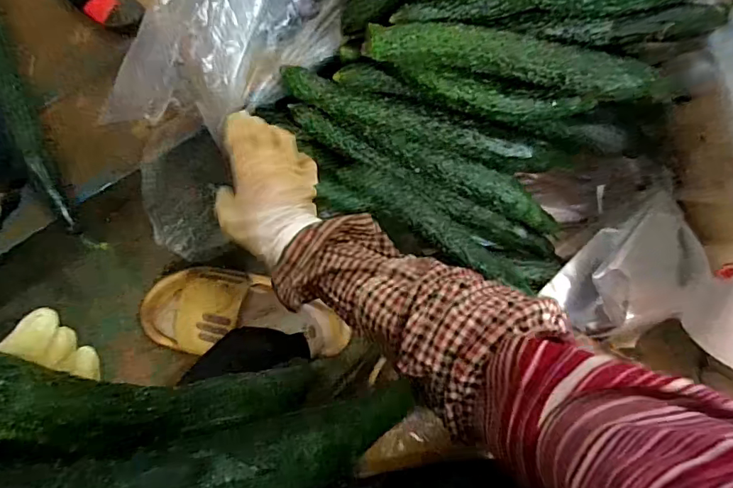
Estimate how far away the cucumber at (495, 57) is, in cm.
40.2
